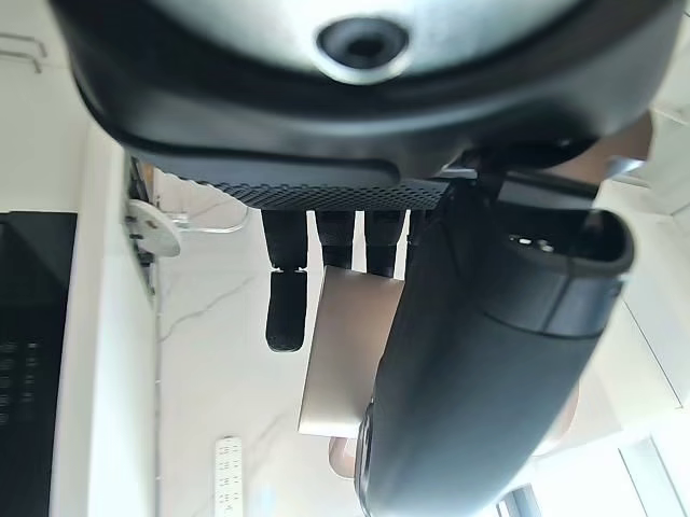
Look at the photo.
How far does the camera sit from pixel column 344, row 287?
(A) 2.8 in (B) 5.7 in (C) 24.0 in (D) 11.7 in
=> B
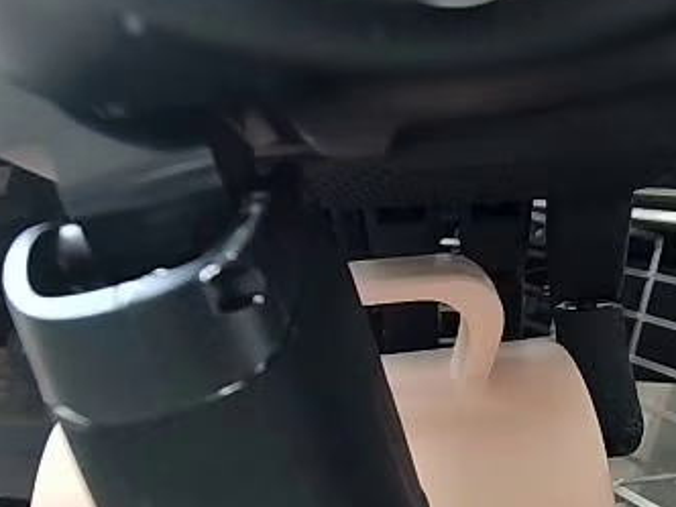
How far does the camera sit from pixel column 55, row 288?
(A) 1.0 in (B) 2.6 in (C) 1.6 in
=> B
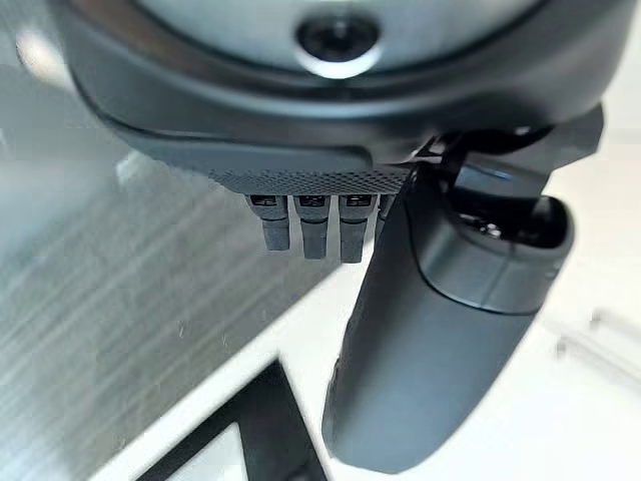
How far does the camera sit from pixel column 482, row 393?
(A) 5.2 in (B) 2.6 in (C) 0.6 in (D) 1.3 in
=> B
